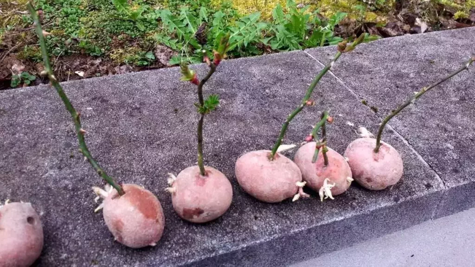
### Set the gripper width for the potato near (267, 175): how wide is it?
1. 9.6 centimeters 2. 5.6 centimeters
2. 5.6 centimeters

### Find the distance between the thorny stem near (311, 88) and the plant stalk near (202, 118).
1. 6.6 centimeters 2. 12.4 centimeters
2. 12.4 centimeters

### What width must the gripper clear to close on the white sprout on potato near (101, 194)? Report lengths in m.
0.017 meters

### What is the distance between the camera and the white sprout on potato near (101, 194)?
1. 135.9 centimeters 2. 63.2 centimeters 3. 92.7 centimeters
2. 63.2 centimeters

